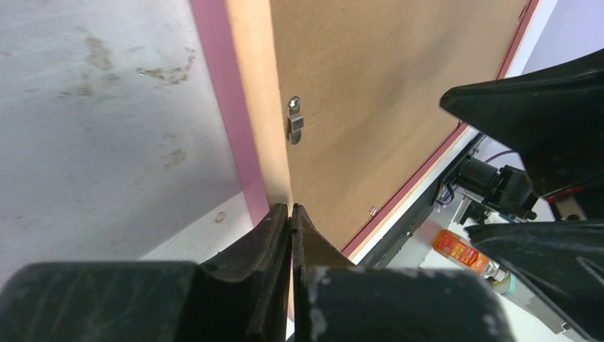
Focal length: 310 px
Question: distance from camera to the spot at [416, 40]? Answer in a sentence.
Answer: The spot at [416, 40] has a depth from the camera of 0.208 metres.

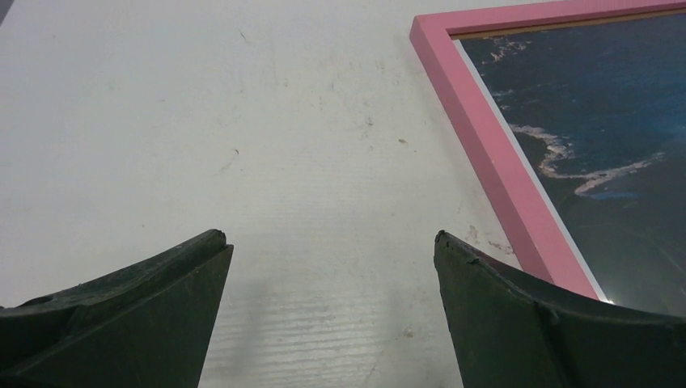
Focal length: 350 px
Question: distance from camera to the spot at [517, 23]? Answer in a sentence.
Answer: The spot at [517, 23] has a depth from the camera of 0.304 metres.

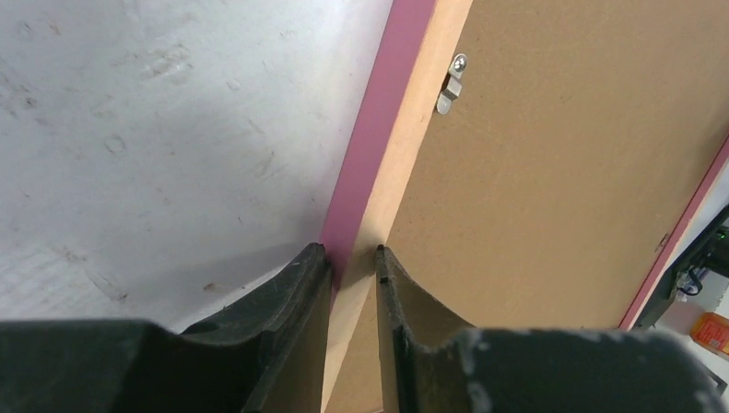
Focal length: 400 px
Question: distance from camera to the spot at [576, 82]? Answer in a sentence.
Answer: The spot at [576, 82] has a depth from the camera of 0.200 metres.

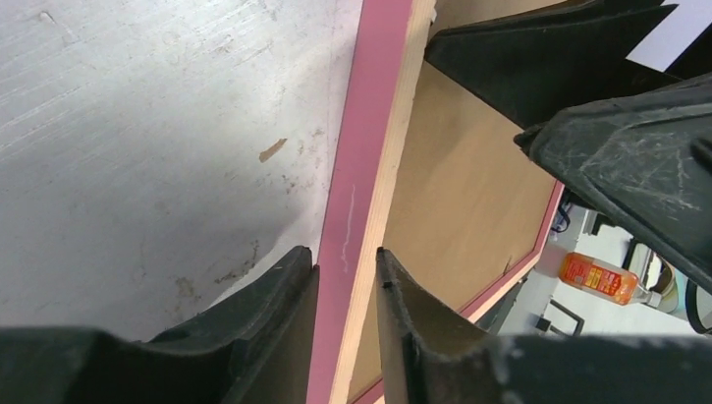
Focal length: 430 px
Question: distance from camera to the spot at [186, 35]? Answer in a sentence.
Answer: The spot at [186, 35] has a depth from the camera of 0.104 metres.

